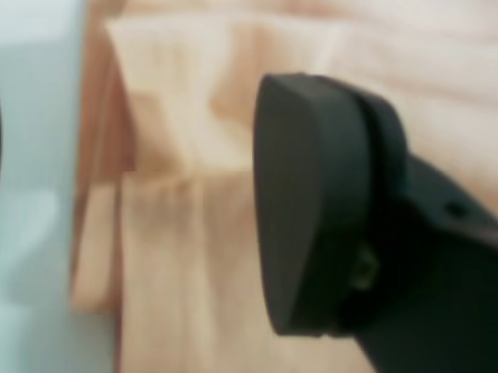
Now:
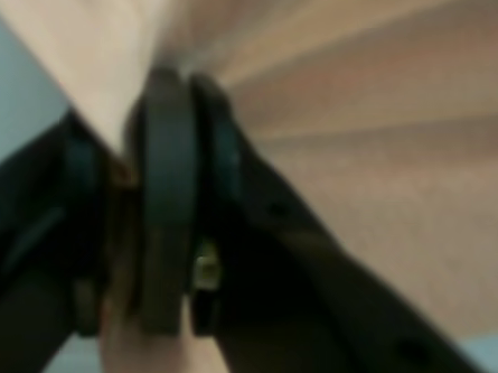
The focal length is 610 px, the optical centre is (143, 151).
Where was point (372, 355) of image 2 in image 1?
on the gripper
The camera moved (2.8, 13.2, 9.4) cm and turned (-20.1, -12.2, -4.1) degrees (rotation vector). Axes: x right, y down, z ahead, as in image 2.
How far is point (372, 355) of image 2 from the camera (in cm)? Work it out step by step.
In image 1: it moves with the camera, so can't triangulate
Estimated depth ≈ 6.1 cm
